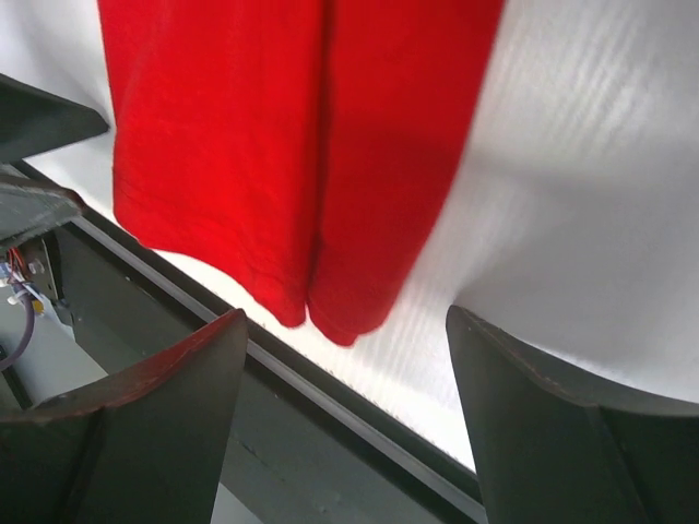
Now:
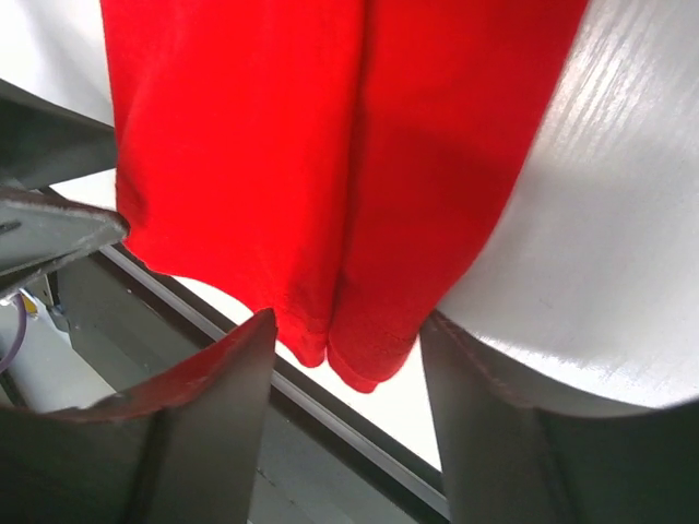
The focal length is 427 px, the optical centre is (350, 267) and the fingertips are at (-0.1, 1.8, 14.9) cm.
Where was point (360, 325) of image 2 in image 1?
[338, 280]
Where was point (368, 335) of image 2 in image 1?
[346, 288]
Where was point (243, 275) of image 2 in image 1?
[226, 245]
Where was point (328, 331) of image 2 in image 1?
[307, 290]
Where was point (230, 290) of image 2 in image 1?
[215, 262]
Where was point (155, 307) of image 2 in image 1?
[153, 294]
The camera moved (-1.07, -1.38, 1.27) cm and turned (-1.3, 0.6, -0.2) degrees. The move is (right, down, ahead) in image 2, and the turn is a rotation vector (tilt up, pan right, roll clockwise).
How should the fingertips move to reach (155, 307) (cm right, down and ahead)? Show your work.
In image 1: (153, 294)
Lens distortion: small
With the camera's turn undone = (153, 294) rotated by (1.3, -0.6, 0.2) degrees = (148, 284)
Shift in y = 284 - 307 = -23 px
Pixels from centre = 284 - 267 = 17 px
Depth = (focal length * move down - pixels from centre * move ahead) / shift = (427 * (-1.38) - 17 * 1.27) / (-23) = (-589.26 - 21.59) / (-23) = -610.85 / (-23) = 26.6 cm
Right of the camera = (x - centre x) * depth / focal length = (155 - 350) * 26.6 / 427 = -12.1 cm
Down from the camera = (y - centre y) * depth / focal length = (307 - 267) * 26.6 / 427 = 2.5 cm
From the fingertips = (right, down, depth) - fingertips = (-12.1, 2.5, 26.6) - (-0.1, 1.8, 14.9) = (-12.0, 0.7, 11.7) cm
Would closing now pinch that exact spot? no
